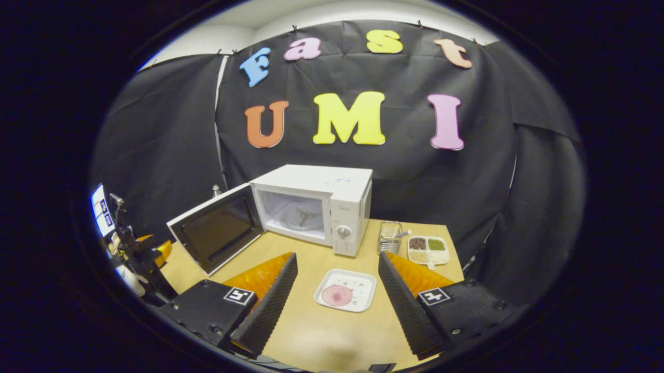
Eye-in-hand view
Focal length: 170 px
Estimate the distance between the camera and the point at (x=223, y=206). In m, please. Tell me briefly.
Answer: 0.466 m from the camera.
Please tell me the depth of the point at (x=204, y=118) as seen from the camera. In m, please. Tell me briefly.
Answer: Around 0.725 m.
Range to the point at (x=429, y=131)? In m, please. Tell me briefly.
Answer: I'd estimate 0.572 m.
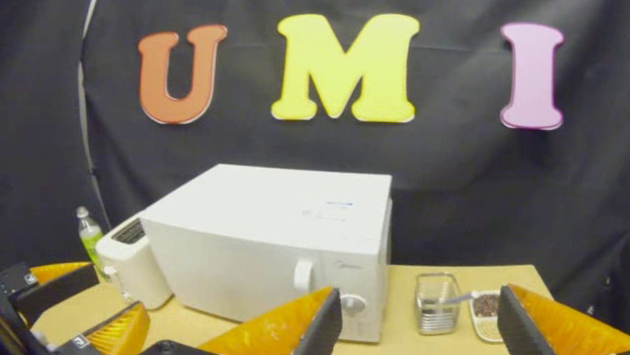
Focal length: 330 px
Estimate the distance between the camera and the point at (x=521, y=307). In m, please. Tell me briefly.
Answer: 0.096 m from the camera.
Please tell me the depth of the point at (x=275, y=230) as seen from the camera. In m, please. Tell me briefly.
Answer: Around 0.457 m.
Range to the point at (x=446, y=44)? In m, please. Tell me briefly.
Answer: I'd estimate 0.599 m.
